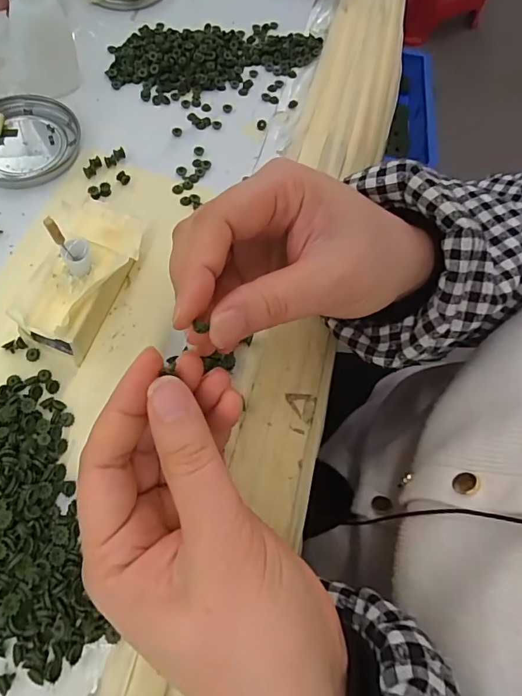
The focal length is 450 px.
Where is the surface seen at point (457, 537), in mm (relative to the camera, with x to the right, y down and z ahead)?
(78, 76, 226)

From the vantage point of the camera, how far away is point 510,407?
0.774 feet

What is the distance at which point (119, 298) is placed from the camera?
25.1cm

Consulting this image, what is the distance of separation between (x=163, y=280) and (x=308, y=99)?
18.8 centimetres

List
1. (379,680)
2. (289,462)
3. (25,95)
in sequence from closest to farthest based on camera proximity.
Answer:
(379,680) < (289,462) < (25,95)

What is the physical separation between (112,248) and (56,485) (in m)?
0.119

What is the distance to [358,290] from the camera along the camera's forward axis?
18.8 centimetres

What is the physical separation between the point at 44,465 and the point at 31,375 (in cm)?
4.8

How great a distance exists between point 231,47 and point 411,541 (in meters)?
0.358

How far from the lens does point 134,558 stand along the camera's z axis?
158 millimetres

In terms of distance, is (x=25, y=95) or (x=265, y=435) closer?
(x=265, y=435)

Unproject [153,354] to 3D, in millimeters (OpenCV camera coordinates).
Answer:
(-41, 1, 164)

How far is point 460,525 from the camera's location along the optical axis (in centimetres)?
22.7

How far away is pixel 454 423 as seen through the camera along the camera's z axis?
25.6cm

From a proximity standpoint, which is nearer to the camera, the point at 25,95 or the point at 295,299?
the point at 295,299

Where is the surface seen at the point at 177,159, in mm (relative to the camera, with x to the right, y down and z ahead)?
(-60, -133, 295)

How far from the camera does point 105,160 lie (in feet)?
0.909

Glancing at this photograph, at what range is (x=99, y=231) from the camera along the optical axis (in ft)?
0.742

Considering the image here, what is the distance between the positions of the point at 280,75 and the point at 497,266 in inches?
8.66

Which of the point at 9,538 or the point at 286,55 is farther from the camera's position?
the point at 286,55

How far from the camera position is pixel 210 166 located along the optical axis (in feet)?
0.974

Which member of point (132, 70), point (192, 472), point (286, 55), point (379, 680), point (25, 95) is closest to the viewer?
point (192, 472)

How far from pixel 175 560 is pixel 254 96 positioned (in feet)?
1.039
